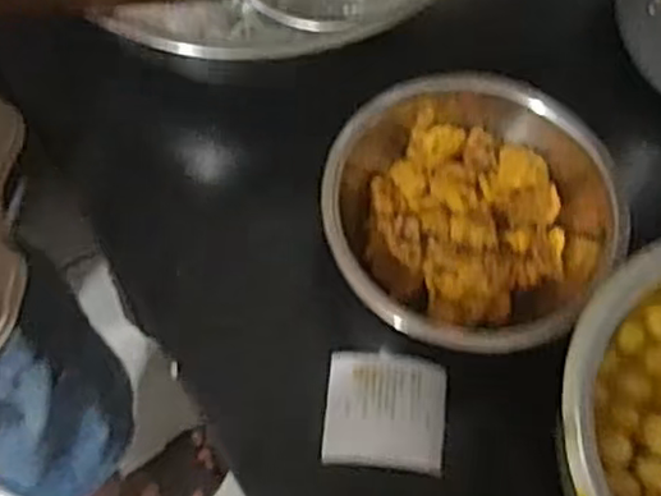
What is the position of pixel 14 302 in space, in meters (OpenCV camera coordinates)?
(-0.243, 0.042, 0.634)

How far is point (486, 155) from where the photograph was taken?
0.673 meters

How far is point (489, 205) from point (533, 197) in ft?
0.118

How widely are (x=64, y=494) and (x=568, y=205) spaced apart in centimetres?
63.3

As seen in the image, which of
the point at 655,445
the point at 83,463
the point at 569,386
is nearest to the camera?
the point at 569,386

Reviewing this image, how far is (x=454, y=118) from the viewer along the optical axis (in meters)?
0.699

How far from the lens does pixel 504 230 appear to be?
2.187 feet

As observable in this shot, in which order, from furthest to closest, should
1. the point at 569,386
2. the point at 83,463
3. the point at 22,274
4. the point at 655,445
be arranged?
the point at 83,463 > the point at 22,274 > the point at 655,445 > the point at 569,386

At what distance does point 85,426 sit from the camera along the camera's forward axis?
0.877m

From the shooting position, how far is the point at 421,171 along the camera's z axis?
2.210 feet

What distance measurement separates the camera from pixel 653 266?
547mm

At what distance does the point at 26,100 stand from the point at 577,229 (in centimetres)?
52.0

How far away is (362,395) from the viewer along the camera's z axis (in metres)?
0.628

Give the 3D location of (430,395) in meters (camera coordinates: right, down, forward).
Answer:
(0.075, 0.111, 0.626)

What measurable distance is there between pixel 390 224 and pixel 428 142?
0.246 feet

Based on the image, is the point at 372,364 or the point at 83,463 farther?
the point at 83,463

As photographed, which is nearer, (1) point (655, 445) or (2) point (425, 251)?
(1) point (655, 445)

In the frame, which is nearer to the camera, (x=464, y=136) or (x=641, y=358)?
(x=641, y=358)

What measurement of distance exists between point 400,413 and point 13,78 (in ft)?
1.557

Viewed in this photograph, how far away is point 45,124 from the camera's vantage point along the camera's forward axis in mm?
810

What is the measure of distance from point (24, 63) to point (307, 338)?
41.0cm

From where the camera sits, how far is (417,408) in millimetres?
624

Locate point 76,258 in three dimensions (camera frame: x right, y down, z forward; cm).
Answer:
(-27.3, 1.2, 88.6)
